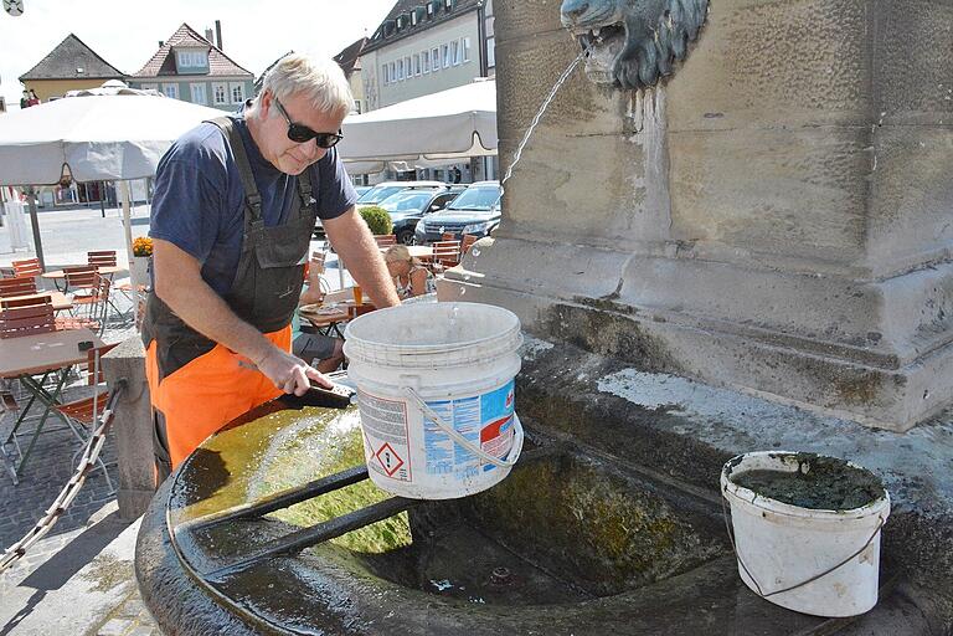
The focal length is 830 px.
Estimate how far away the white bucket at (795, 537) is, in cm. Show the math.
Opposite edges: (723, 514), (889, 514)
Real size ≈ 27.3 cm
Apparent size = 889 − 723 = 166 px
Distance from the camera = focal length × real size / apparent size = 830 × 27.3 / 166 = 136.5 cm
